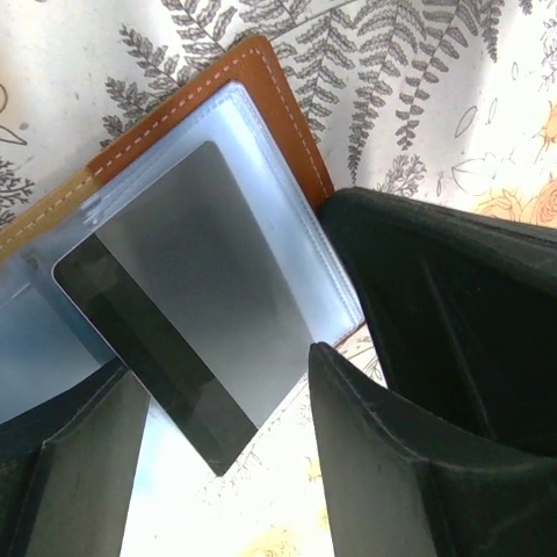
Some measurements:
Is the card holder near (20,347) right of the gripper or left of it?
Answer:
left
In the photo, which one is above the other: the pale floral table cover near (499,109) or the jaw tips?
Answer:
the pale floral table cover near (499,109)
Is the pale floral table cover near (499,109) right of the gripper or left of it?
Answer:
right
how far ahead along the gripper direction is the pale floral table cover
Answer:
about 3.3 inches
